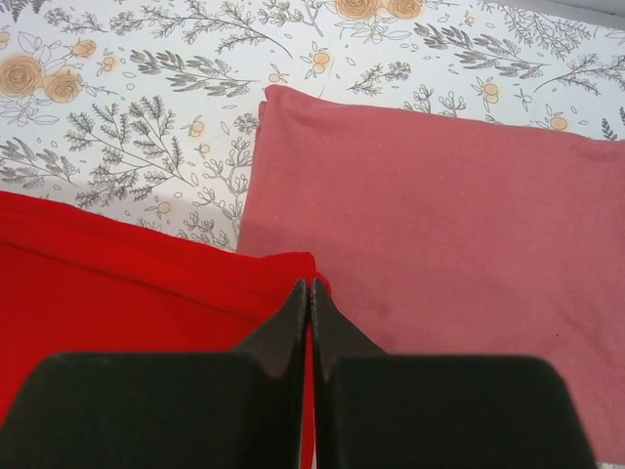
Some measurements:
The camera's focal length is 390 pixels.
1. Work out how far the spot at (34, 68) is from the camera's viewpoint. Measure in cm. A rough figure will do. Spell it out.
Thirty-two centimetres.
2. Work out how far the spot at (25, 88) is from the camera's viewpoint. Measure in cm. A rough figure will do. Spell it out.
Thirty-one centimetres.
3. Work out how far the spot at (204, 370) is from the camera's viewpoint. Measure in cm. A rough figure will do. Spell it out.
Three centimetres.
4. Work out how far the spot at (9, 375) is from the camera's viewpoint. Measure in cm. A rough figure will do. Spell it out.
Twenty-four centimetres.
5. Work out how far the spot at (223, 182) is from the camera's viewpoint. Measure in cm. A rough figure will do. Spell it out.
Twenty-nine centimetres.
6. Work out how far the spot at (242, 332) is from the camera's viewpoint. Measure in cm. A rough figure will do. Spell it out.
Twenty-two centimetres.
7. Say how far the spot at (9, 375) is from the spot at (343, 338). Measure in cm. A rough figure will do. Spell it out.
Twenty-five centimetres.
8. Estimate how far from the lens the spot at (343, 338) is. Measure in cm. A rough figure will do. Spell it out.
Nine centimetres.
